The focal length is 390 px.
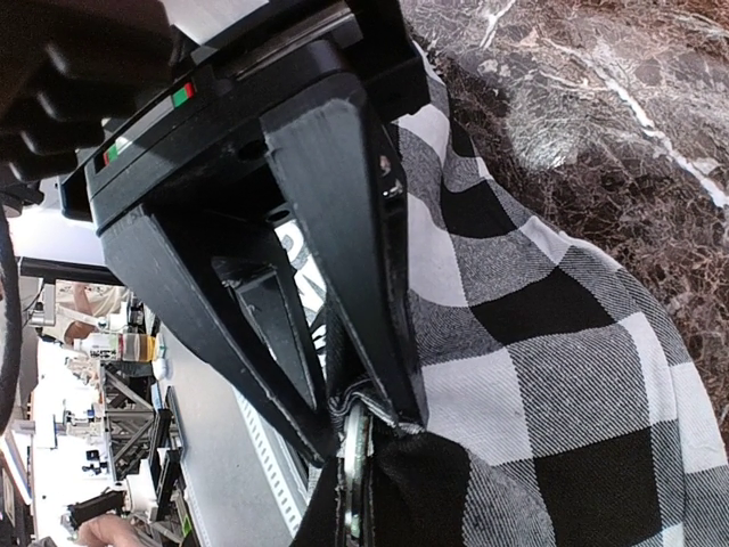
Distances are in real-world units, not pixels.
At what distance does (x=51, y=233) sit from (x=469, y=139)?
0.800m

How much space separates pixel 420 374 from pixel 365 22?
0.277 feet

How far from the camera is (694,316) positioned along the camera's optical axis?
5.08 inches

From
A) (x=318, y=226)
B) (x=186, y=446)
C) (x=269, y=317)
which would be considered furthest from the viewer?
(x=186, y=446)

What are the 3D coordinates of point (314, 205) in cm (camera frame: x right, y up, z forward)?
(-0.7, 1.3, 7.1)

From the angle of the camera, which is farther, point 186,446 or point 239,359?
point 186,446

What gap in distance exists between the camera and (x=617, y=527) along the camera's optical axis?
0.263 ft

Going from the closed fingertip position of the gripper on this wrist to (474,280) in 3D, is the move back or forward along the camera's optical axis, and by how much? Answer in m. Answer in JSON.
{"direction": "forward", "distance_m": 0.043}

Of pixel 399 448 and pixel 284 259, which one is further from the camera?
pixel 284 259

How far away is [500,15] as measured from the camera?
0.727 feet

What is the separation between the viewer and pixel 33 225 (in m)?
0.597

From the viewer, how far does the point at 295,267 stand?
302 millimetres

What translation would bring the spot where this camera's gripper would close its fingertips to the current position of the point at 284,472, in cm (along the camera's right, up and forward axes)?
(-7.4, -15.8, 28.0)

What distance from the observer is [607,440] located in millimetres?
89

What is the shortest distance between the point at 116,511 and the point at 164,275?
1.153m

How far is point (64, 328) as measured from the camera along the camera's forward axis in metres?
0.811

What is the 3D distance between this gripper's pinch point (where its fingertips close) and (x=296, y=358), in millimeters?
36

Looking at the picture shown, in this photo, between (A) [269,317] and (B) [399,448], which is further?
(A) [269,317]

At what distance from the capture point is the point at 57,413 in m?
2.631

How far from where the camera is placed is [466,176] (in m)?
0.193

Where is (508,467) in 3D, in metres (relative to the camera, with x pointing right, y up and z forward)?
(0.042, -0.053, 0.092)

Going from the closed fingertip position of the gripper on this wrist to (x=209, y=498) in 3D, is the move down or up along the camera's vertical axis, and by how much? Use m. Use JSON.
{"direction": "down", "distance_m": 0.330}

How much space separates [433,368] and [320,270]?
0.165 ft

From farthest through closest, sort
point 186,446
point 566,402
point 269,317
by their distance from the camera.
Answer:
point 186,446
point 269,317
point 566,402

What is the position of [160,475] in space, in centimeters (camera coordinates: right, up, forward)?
(-49.0, -50.9, 81.4)

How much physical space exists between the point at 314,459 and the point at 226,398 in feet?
1.536

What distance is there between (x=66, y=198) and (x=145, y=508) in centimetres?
109.5
